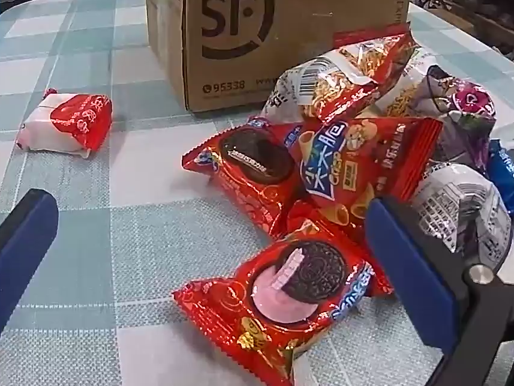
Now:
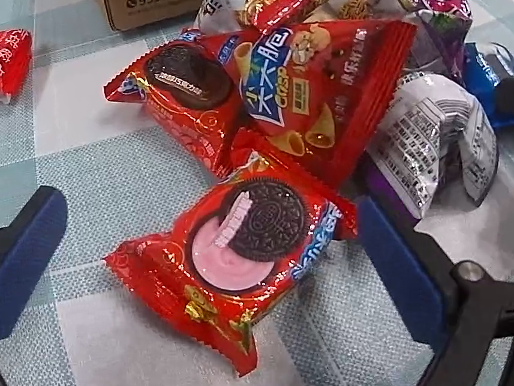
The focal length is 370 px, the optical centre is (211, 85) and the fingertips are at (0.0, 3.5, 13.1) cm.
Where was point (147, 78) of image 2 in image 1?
[221, 153]
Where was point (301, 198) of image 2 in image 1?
[344, 257]
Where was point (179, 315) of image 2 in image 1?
[232, 344]
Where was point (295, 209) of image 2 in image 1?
[338, 264]
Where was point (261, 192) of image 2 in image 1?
[312, 250]
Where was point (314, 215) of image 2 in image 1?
[353, 270]
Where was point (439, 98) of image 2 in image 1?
[461, 182]
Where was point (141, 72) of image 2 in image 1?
[216, 148]
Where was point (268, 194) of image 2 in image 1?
[317, 252]
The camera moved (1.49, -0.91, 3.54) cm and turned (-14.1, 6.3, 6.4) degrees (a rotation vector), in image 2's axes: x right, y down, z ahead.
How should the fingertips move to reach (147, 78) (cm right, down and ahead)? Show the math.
In image 1: (221, 153)
Lens distortion: small
With the camera's turn undone = (221, 153) rotated by (14.1, -6.3, -6.4) degrees = (183, 62)
Parallax in x = 183 − 147 = 36 px
Pixels from centre = 183 − 211 = -28 px
Depth = (focal length × move right − pixels from centre × move ahead) / parallax = (370 × 1.49 − (-28) × 3.54) / 36 = (551.3 − (-99.12)) / 36 = 650.42 / 36 = 18.1 cm
Right of the camera = (x − centre x) × depth / focal length = (147 − 211) × 18.1 / 370 = -3.1 cm
Down from the camera = (y − centre y) × depth / focal length = (78 − 85) × 18.1 / 370 = -0.3 cm
Offset = (right, down, depth) − fingertips = (-3.1, -0.3, 18.1) − (0.0, 3.5, 13.1) = (-3.1, -3.8, 5.0) cm
Would the fingertips close on that exact spot? no
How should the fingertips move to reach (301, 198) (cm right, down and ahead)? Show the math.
In image 1: (344, 257)
Lens distortion: too large to triangulate
Depth ≈ 12.7 cm
Right of the camera ≈ 3.3 cm
Down from the camera ≈ 4.1 cm
Offset = (right, down, depth) − fingertips = (3.3, 4.1, 12.7) − (0.0, 3.5, 13.1) = (3.3, 0.6, -0.4) cm
Would the fingertips close on that exact spot? maybe
